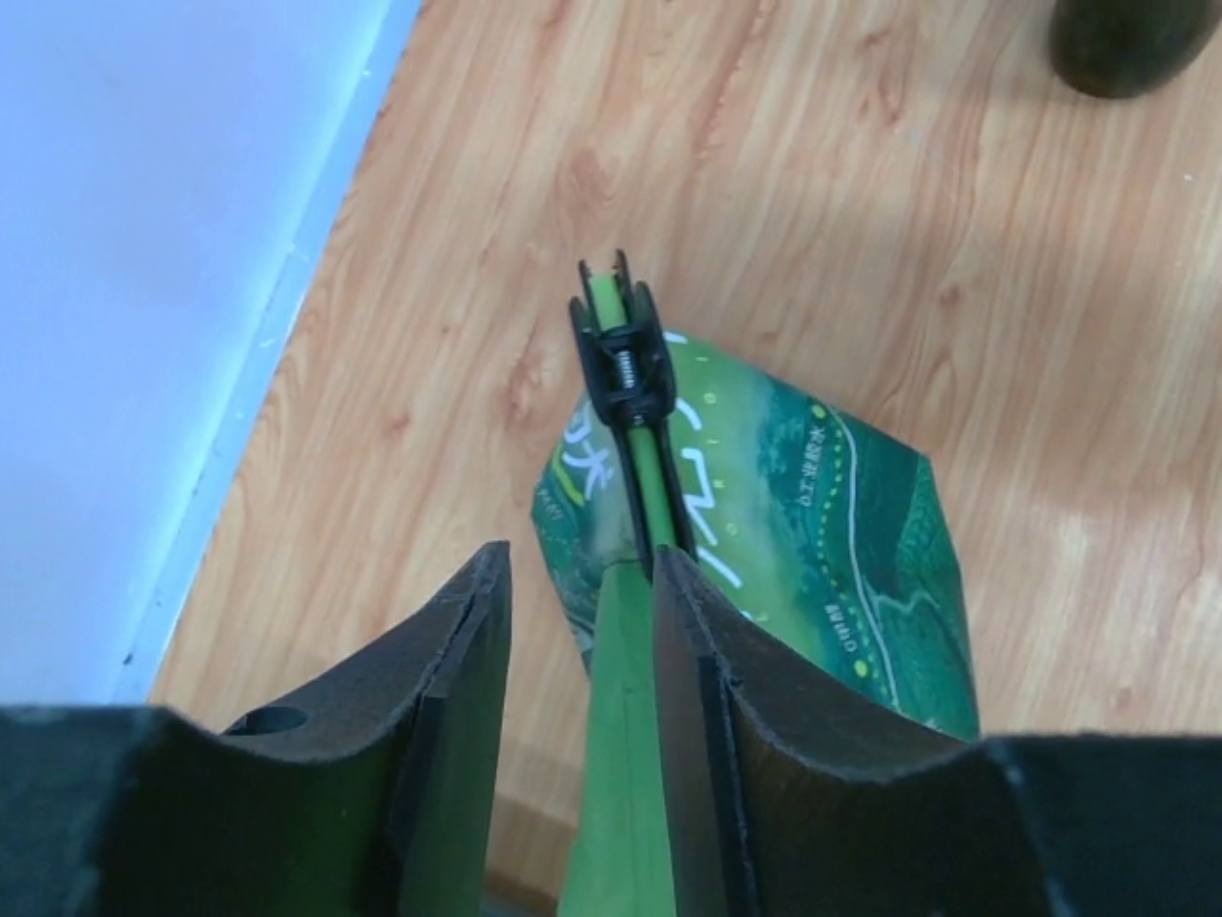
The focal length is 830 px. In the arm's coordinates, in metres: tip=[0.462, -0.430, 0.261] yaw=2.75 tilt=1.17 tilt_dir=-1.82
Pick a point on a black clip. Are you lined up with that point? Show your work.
Black clip: pixel (625, 362)
Where the gripper would land, going straight down: (749, 633)
Gap right in the image ≈ -0.004 m
Gap up in the image ≈ 0.056 m
Image right, in the arm's axes = (cos(yaw), sin(yaw)) = (cos(2.75), sin(2.75)) = (-0.924, 0.382)
Image up, in the arm's axes = (-sin(yaw), cos(yaw)) = (-0.382, -0.924)
Move = gap right × image right + gap up × image up = -0.004 × (-0.924, 0.382) + 0.056 × (-0.382, -0.924) = (-0.018, -0.053) m
New position = tip + move = (0.462, -0.430) + (-0.018, -0.053) = (0.444, -0.483) m
Length of the move = √((-0.018)² + (-0.053)²) = 0.056 m
Lined up (within 0.02 m)? 0.056 ≥ 0.02, so no
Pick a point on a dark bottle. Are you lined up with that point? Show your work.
Dark bottle: pixel (1127, 42)
Where the gripper would land, going straight down: (749, 633)
Gap right in the image ≈ 0.172 m
Gap up in the image ≈ 0.240 m
Image right, in the arm's axes = (cos(yaw), sin(yaw)) = (cos(2.75), sin(2.75)) = (-0.924, 0.382)
Image up, in the arm's axes = (-sin(yaw), cos(yaw)) = (-0.382, -0.924)
Move = gap right × image right + gap up × image up = 0.172 × (-0.924, 0.382) + 0.240 × (-0.382, -0.924) = (-0.251, -0.156) m
New position = tip + move = (0.462, -0.430) + (-0.251, -0.156) = (0.211, -0.586) m
Length of the move = √((-0.251)² + (-0.156)²) = 0.296 m
Lined up (within 0.02 m)? 0.296 ≥ 0.02, so no
